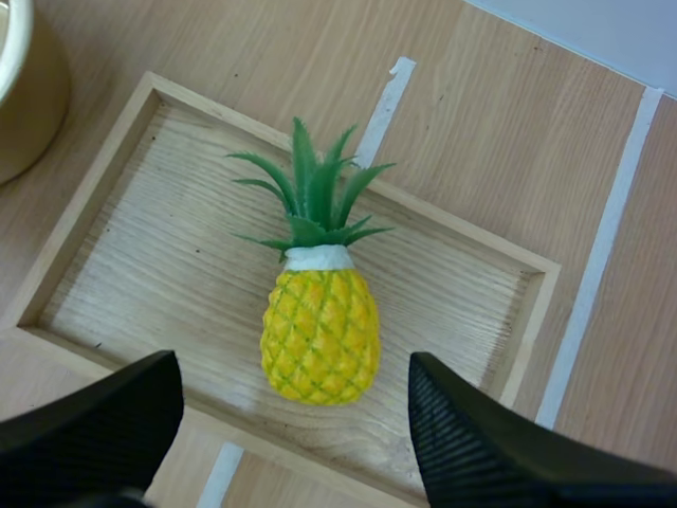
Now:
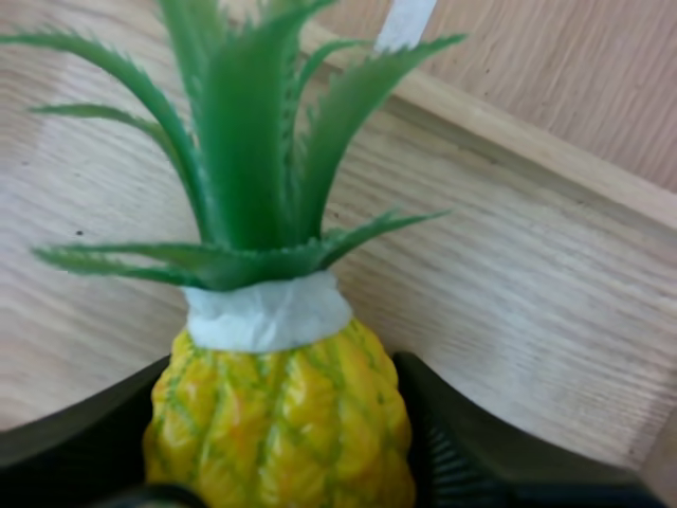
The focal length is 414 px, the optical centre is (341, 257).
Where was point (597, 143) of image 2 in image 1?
[460, 211]
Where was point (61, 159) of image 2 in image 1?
[191, 213]
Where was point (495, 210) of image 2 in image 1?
[412, 241]
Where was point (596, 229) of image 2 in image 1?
[461, 250]
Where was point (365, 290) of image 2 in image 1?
hidden
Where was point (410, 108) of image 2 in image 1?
[370, 192]
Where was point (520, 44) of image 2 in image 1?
[421, 164]
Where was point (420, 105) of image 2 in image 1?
[374, 191]
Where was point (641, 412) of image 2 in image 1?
[491, 344]
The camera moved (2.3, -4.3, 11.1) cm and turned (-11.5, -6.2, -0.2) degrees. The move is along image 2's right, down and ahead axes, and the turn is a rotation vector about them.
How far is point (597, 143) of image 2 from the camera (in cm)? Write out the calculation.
Same point in image 1: (460, 211)
Lens distortion: small
Corrected for the turn = (460, 211) rotated by (11.5, 6.2, 0.2) degrees = (517, 121)
Shift in x = 517 - 597 = -80 px
Pixels from centre = 517 - 341 = 176 px
Depth = (focal length × move right - pixels from centre × move ahead) / shift = (414 × 2.3 - 176 × 11.1) / (-80) = (952.2 - 1953.6) / (-80) = -1001.4 / (-80) = 12.5 cm
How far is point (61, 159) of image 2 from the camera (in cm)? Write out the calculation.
Same point in image 1: (191, 213)
Lens distortion: small
Corrected for the turn = (191, 213) rotated by (11.5, 6.2, 0.2) degrees = (235, 128)
Shift in x = 235 - 61 = 174 px
Pixels from centre = 235 - 341 = -106 px
Depth = (focal length × move right - pixels from centre × move ahead) / shift = (414 × 2.3 - (-106) × 11.1) / 174 = (952.2 - (-1176.6)) / 174 = 2128.8 / 174 = 12.2 cm
